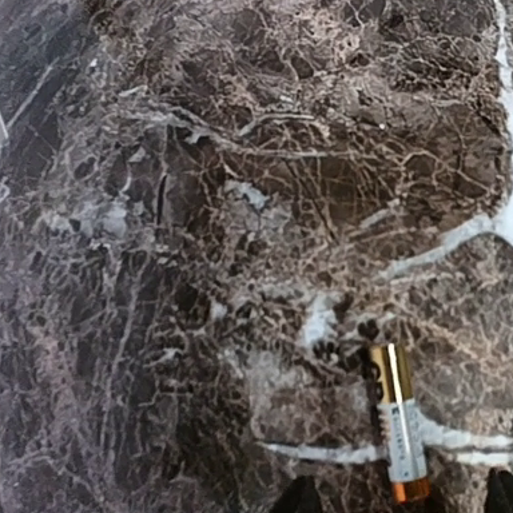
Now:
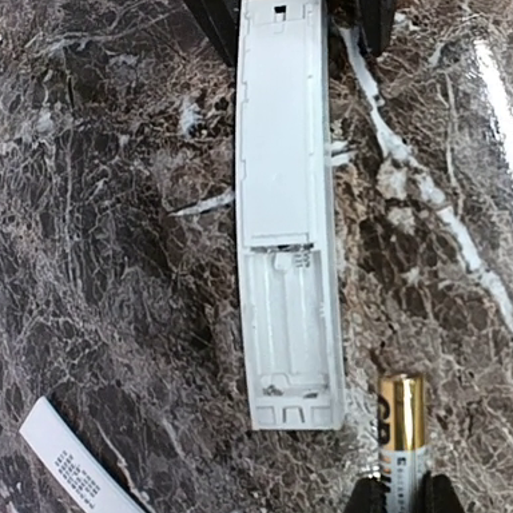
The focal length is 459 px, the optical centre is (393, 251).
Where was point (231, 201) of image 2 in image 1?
[347, 462]
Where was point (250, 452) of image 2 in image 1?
out of view
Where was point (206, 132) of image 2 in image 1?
[337, 359]
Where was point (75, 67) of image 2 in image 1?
[176, 165]
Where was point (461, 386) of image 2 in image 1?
out of view
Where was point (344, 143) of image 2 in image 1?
[509, 440]
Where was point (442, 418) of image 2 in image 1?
out of view
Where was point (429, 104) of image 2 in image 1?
out of view
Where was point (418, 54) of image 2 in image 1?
out of view
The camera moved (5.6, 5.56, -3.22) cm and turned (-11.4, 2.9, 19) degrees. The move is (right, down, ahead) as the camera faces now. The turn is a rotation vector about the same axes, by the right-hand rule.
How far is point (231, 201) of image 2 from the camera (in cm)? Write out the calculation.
Same point in image 1: (347, 462)
Lens distortion: too large to triangulate
Depth by eye ≈ 16.1 cm
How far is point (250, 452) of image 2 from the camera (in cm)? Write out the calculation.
Same point in image 1: out of view, so can't triangulate
Depth by eye ≈ 15.7 cm
